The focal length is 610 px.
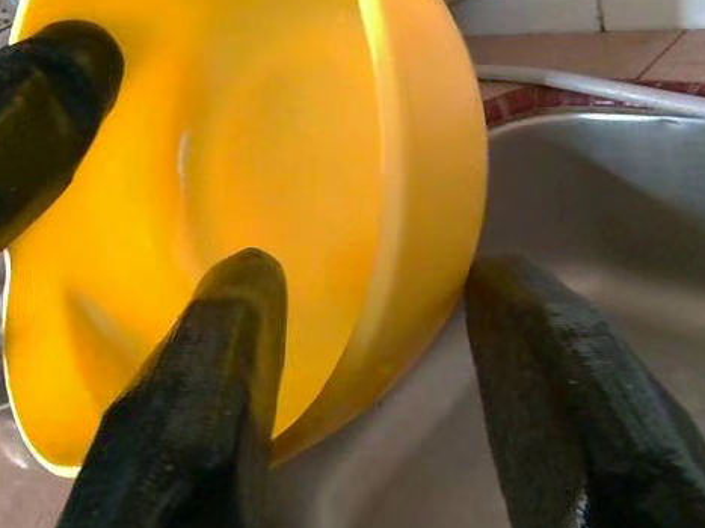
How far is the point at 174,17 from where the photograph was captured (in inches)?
5.37

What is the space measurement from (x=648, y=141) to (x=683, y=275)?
0.321 ft

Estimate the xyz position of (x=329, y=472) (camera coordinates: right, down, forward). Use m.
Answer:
(-0.015, 0.132, 0.386)

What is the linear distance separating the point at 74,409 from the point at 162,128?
7.6 centimetres

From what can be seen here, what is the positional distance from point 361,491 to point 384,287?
0.34m

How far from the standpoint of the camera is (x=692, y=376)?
0.38 m

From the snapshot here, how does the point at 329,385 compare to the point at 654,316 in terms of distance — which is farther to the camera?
the point at 654,316

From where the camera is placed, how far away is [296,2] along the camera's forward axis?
0.13 metres

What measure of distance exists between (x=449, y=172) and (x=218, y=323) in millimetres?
38

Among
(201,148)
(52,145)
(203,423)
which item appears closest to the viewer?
(203,423)

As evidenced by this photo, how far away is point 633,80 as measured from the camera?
0.36 meters

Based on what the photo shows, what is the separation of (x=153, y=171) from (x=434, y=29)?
10.7cm

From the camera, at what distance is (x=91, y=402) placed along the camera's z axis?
0.508ft

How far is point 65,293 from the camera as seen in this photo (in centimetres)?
16.2

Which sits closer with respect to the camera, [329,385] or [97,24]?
[329,385]

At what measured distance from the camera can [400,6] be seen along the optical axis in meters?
0.08

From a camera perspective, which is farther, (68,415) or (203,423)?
(68,415)

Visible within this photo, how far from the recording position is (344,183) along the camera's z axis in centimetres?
14.3

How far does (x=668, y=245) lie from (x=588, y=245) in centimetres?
5.1

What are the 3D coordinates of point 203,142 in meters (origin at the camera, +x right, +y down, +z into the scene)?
(-0.042, -0.034, 0.166)

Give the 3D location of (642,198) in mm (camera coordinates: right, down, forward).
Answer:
(175, -40, 372)

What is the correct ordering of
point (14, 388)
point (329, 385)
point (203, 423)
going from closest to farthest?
point (203, 423)
point (329, 385)
point (14, 388)

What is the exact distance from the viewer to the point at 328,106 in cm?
14.3
